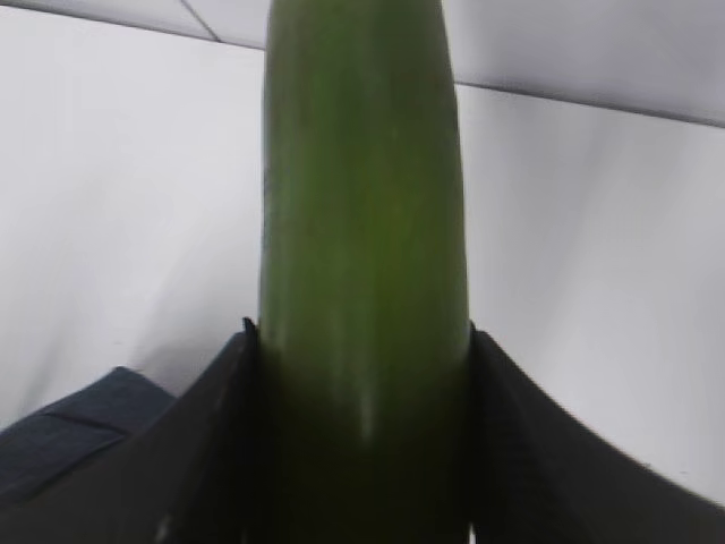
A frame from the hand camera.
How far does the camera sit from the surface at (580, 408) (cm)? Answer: Its depth is about 27.0 cm.
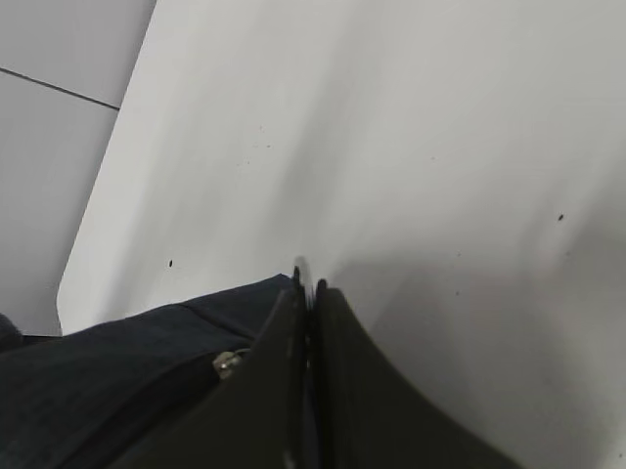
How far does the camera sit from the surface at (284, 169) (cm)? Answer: Its depth is about 35.6 cm.
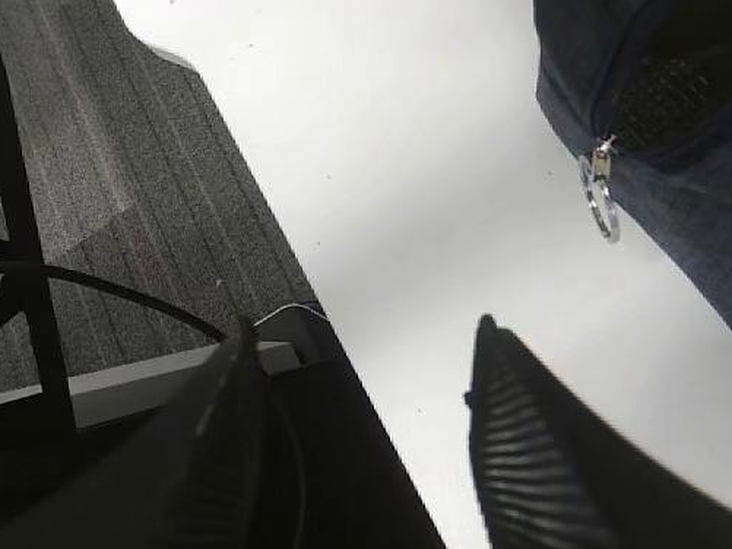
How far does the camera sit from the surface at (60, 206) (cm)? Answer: Its depth is about 142.2 cm.
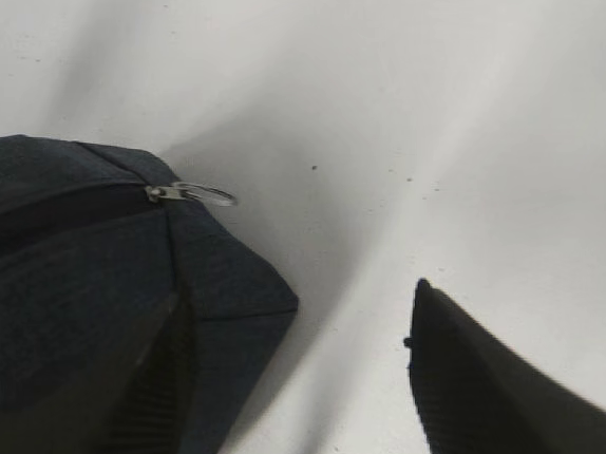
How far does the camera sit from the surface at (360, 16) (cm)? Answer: Its depth is about 27.1 cm.
